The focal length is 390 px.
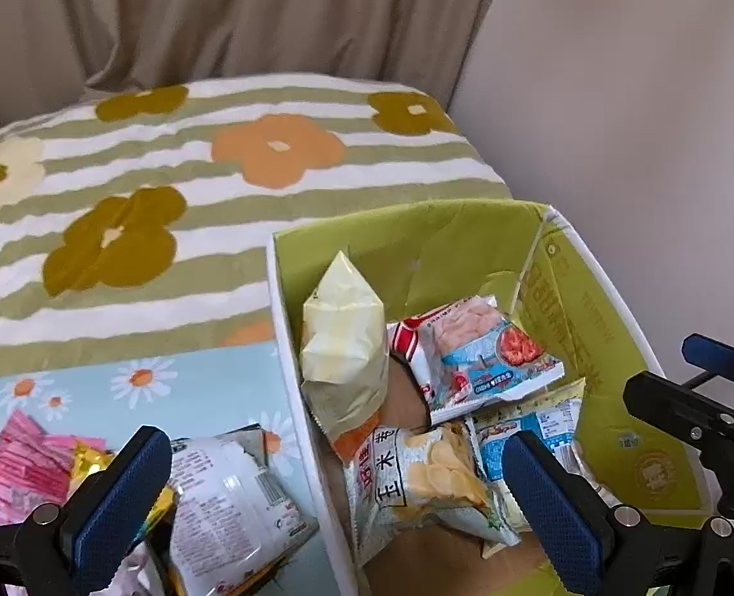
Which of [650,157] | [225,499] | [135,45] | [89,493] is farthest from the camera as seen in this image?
[135,45]

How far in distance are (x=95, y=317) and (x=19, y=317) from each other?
0.491ft

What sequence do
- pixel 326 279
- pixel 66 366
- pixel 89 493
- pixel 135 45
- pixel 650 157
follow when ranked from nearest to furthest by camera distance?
pixel 89 493 → pixel 326 279 → pixel 66 366 → pixel 650 157 → pixel 135 45

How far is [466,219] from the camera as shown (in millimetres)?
319

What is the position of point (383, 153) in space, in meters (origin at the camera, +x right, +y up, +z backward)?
(0.042, 0.334, -0.872)

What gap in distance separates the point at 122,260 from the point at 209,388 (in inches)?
16.06

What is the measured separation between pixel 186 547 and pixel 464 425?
208 mm

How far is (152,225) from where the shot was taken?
0.632 meters

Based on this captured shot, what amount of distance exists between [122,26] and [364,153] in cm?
77.8

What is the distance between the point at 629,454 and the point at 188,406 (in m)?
0.370

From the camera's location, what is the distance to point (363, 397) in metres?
0.233

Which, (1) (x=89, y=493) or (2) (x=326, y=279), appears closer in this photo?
(1) (x=89, y=493)

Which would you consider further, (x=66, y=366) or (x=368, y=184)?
(x=368, y=184)

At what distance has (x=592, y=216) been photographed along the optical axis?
784 mm

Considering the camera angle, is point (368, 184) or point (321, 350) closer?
point (321, 350)

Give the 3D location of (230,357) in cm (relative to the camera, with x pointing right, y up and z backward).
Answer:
(-12.4, -5.4, -34.3)

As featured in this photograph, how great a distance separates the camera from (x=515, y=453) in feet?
0.340

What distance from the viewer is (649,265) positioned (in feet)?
2.137

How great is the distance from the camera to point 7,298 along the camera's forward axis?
466 mm

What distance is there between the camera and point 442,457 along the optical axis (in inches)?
9.01

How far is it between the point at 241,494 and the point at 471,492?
0.140 meters

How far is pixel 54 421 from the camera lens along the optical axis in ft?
0.824

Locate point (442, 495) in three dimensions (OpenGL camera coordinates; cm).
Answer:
(4.7, -11.6, -21.1)
